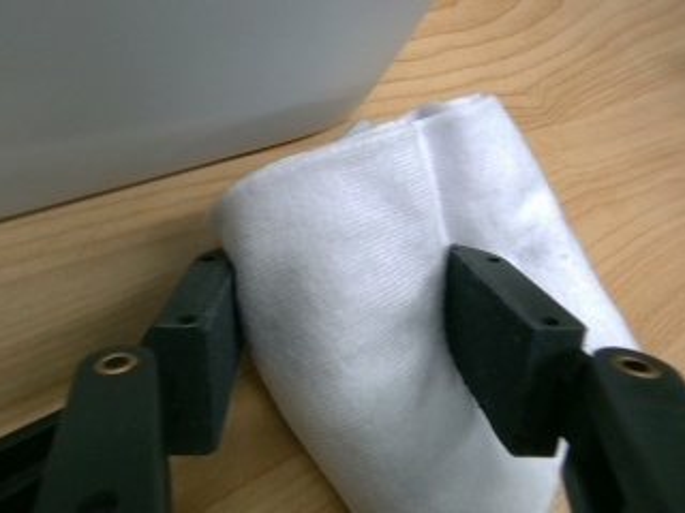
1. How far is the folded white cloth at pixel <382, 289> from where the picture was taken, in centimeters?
9.9 centimeters
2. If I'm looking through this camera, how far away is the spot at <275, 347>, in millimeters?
98 millimeters
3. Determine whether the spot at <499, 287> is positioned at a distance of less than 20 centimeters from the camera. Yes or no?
Yes
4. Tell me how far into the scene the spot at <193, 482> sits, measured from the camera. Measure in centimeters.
11.3 centimeters
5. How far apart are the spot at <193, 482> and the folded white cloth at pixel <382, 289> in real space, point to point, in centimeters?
6.9 centimeters
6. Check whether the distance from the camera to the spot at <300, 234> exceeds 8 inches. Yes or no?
No
